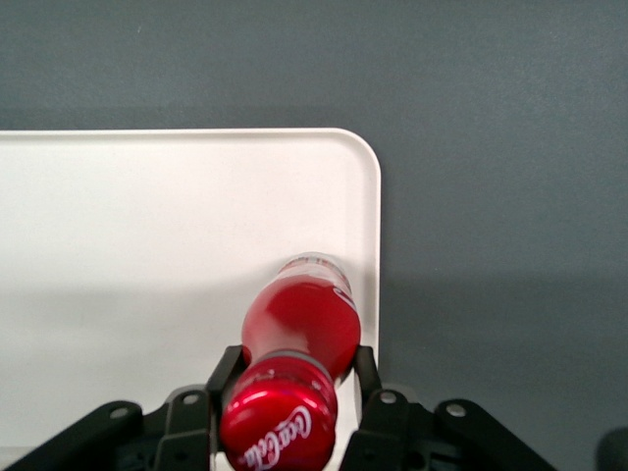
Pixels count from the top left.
Between the tray @ <147, 226> and the upright coke bottle @ <299, 329>, how far is it?
A: 19.7 cm
B: 12.3 cm
A
What is the Euclidean distance between the spot at <49, 420> and the spot at <572, 46>?
A: 26.4 cm
B: 49.6 cm
B
What's the straight distance from the spot at <584, 375> over to the spot at <394, 208>?
A: 40.8 cm
B: 20.3 cm
C: 10.1 cm
B
Roughly how far is the spot at <135, 226> from the spot at <124, 313> in the actual scene?
A: 3.8 cm
B: 7.0 cm
B
closest to cam between the spot at <135, 226> and the upright coke bottle @ <299, 329>?
A: the upright coke bottle @ <299, 329>
B: the spot at <135, 226>
A
